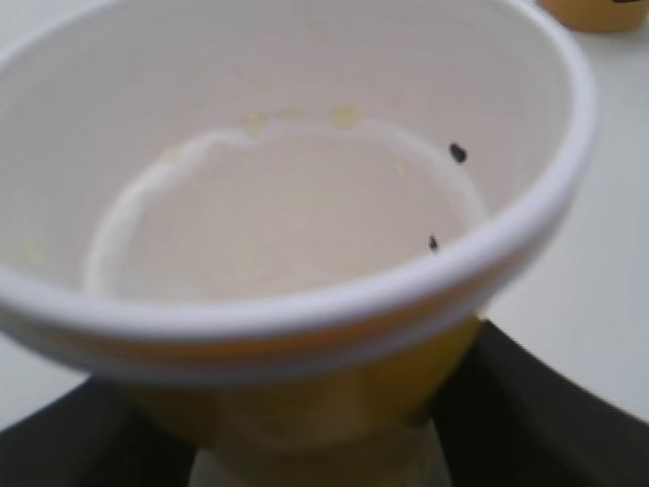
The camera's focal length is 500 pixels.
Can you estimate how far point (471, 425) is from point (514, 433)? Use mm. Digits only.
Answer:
20
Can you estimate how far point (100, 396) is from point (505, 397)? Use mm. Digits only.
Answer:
61
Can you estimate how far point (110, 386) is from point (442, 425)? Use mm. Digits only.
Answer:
67
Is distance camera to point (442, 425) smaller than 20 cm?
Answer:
yep
